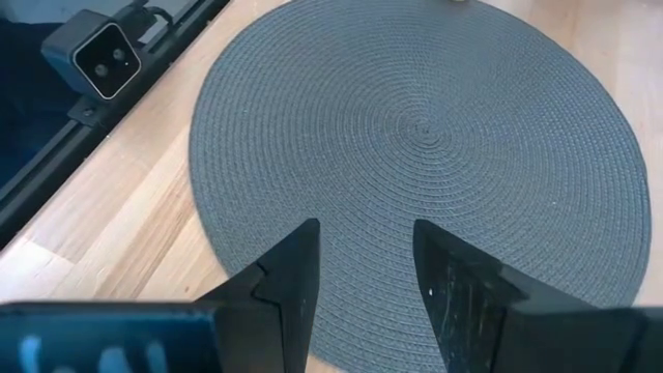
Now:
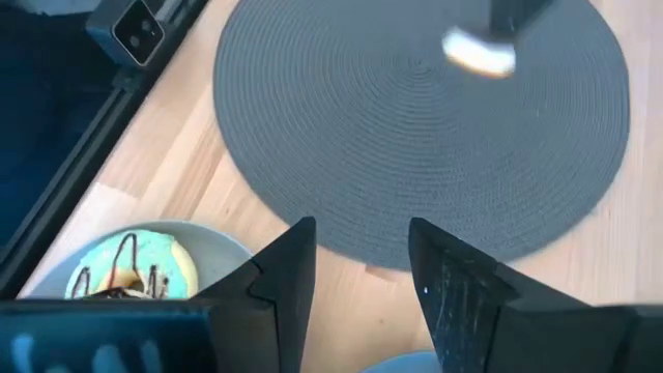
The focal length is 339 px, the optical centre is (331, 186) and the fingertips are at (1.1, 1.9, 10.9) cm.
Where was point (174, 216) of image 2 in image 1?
[117, 289]
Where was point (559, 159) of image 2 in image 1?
[578, 260]
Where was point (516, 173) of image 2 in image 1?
[530, 269]
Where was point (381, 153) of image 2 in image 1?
[378, 233]
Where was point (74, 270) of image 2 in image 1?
out of view
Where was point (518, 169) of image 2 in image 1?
[532, 266]
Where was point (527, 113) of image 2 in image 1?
[544, 204]
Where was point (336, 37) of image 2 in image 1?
[337, 92]
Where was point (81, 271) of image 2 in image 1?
out of view
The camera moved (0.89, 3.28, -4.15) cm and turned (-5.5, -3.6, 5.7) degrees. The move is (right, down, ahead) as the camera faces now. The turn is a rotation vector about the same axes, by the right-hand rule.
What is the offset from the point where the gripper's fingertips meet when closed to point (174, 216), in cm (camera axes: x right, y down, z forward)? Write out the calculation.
In image 1: (117, 289)
Lens distortion: small
Without the rotation = (117, 289) rotated by (5.5, 3.6, -5.7) degrees = (160, 270)
Parallax in y = 270 − 216 = 54 px
Pixels from centre = 270 − 186 = 84 px
Depth = (focal length × move down − pixels from centre × move ahead) / parallax = (339 × 3.28 − 84 × (-4.15)) / 54 = (1111.92 − (-348.6)) / 54 = 1460.52 / 54 = 27.0 cm
Right of the camera = (x − centre x) × depth / focal length = (174 − 331) × 27.0 / 339 = -12.5 cm
Down from the camera = (y − centre y) × depth / focal length = (216 − 186) × 27.0 / 339 = 2.4 cm
From the fingertips = (right, down, depth) − fingertips = (-12.5, 2.4, 27.0) − (1.1, 1.9, 10.9) = (-13.6, 0.5, 16.1) cm
If I closed now, would that point be between the fingertips? no
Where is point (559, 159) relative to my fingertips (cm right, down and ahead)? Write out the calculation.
In image 1: (578, 260)
Lens distortion: small
Without the rotation = (578, 260) rotated by (5.5, 3.6, -5.7) degrees = (613, 203)
Parallax in x = 613 − 559 = 54 px
Pixels from centre = 613 − 331 = 282 px
Depth = (focal length × move right − pixels from centre × move ahead) / parallax = (339 × 0.89 − 282 × (-4.15)) / 54 = (301.71 − (-1170.3)) / 54 = 1472.01 / 54 = 27.3 cm
Right of the camera ≈ 18.7 cm
Down from the camera ≈ -2.3 cm
From the fingertips = (right, down, depth) − fingertips = (18.7, -2.3, 27.3) − (1.1, 1.9, 10.9) = (17.6, -4.2, 16.4) cm
If I closed now, would that point be between the fingertips? no
